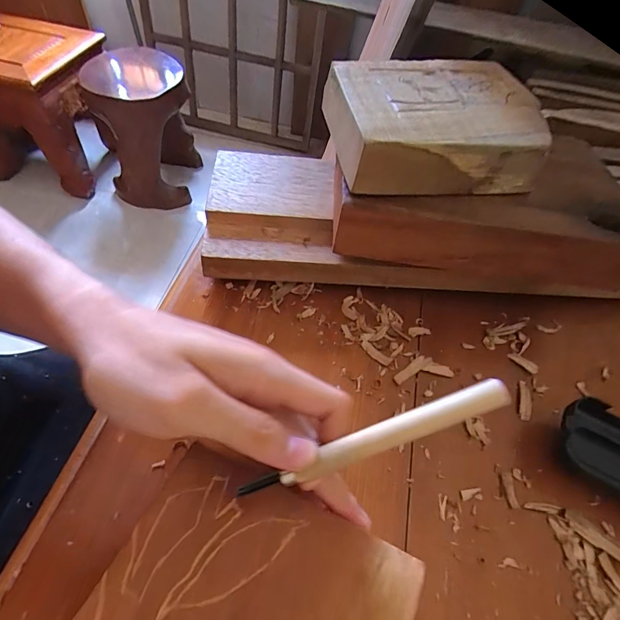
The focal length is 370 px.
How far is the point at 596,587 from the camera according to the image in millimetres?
208

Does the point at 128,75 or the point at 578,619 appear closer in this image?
the point at 578,619

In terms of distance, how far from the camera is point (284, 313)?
0.975 feet

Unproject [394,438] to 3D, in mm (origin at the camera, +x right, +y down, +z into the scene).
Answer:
(37, 57, 162)

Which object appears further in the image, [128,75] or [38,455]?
[128,75]

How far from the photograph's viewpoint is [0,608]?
182 mm

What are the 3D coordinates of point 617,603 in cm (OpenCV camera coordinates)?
(17.1, 16.3, 20.3)

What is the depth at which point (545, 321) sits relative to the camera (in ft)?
1.01

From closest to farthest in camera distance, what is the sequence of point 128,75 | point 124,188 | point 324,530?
1. point 324,530
2. point 124,188
3. point 128,75

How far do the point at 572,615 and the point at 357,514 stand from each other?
0.14 meters

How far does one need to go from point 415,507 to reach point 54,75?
1597 millimetres

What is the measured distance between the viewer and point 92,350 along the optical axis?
0.16 m

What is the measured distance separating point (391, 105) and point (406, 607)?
0.910 feet

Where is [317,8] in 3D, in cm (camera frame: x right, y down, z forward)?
(2.0, -87.1, 105.7)

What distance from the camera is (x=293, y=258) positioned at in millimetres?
286

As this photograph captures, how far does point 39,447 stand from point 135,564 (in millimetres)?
210

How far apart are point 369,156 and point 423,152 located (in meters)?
0.03

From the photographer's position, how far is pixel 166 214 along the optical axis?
1.36 meters

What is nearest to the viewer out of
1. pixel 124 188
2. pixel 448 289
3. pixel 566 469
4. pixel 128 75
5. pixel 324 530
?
pixel 324 530

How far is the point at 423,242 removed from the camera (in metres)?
0.26

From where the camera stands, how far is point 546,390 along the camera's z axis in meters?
0.28

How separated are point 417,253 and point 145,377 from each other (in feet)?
0.65

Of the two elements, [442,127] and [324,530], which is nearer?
[324,530]
